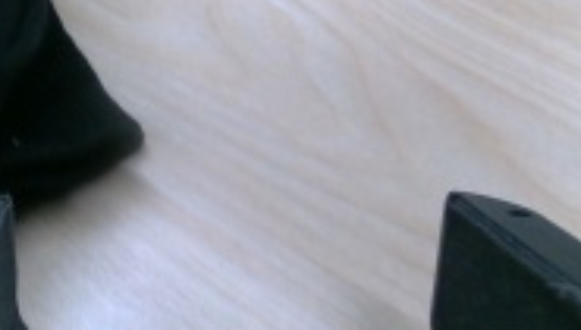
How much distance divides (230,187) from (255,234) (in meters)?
0.01

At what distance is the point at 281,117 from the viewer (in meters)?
0.14

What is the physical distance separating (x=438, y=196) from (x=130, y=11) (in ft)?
0.26

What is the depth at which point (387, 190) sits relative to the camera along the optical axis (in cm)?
13.9

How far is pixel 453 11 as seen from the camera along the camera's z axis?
168 mm

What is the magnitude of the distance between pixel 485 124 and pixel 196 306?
7.2 centimetres

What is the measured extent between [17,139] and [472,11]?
0.11 meters

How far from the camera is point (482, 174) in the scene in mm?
144

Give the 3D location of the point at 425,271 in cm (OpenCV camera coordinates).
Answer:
(2.4, 2.0, 13.0)

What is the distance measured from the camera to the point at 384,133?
0.15m

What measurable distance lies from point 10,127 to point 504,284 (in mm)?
78

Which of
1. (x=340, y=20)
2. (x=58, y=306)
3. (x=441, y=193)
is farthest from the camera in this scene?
(x=340, y=20)

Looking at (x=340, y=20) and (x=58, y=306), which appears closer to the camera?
(x=58, y=306)

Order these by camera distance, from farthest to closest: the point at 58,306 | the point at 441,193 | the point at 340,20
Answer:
1. the point at 340,20
2. the point at 441,193
3. the point at 58,306

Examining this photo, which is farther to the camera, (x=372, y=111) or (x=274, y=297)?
(x=372, y=111)

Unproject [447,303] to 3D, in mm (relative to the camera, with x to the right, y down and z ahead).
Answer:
(21, 20, 101)

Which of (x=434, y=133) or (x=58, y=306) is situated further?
(x=434, y=133)

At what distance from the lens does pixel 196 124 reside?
142 millimetres

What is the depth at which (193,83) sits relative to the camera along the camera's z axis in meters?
0.15

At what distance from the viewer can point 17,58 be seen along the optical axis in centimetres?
10.6

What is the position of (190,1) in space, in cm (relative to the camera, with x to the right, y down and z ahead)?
(-2.4, -3.8, 16.1)

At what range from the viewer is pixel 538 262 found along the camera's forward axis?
0.08 metres

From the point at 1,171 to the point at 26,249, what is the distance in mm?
19
